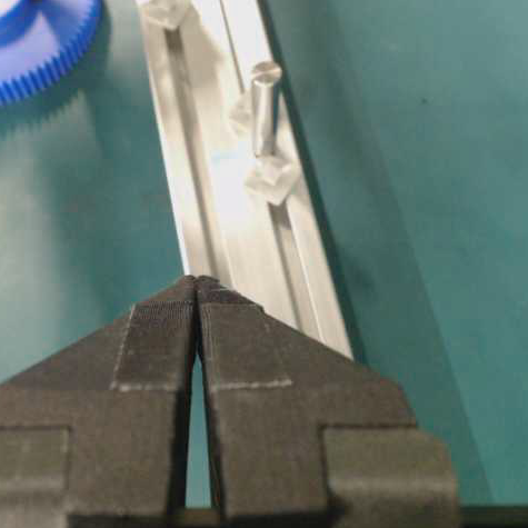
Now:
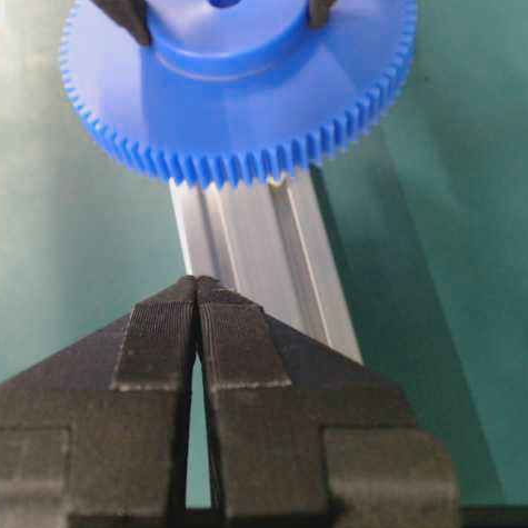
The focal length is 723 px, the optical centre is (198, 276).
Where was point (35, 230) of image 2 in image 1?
[36, 245]
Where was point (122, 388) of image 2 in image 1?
on the gripper
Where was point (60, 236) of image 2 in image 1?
[62, 251]
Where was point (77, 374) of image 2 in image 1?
on the gripper
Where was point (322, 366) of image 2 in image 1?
on the gripper
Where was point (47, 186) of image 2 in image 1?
[48, 202]
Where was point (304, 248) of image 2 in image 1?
[301, 262]
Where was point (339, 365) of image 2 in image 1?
on the gripper
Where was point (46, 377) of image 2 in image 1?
on the gripper
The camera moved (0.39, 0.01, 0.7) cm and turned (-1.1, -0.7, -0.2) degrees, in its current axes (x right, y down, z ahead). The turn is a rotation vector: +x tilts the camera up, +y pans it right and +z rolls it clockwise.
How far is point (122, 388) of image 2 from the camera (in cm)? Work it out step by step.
Match in image 1: it moves with the camera, so can't triangulate
Depth ≈ 9.5 cm
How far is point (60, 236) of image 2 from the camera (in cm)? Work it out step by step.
Match in image 1: (62, 251)
Lens distortion: small
With the camera's turn undone = (62, 251) rotated by (1.1, 0.7, 0.2) degrees = (71, 237)
Disparity in x = 71 - 60 = 11 px
Pixels from centre = 71 - 198 = -127 px
Depth = (focal length · move right - pixels from centre · move ahead) / disparity = (723 · 0.39 - (-127) · 0.7) / 11 = (281.97 - (-88.9)) / 11 = 370.87 / 11 = 33.7 cm
